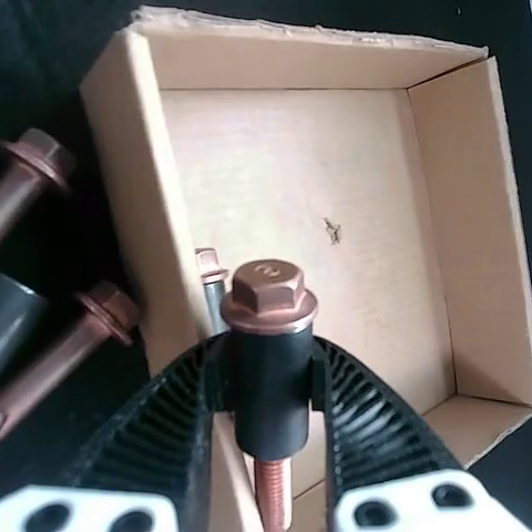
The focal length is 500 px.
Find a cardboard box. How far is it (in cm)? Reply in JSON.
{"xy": [306, 155], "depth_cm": 22.7}
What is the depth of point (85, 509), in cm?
7.3
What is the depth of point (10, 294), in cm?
13.7
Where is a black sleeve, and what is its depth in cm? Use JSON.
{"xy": [269, 388], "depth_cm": 11.5}
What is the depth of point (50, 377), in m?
0.146
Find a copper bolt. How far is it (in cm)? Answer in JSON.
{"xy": [263, 297], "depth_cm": 10.9}
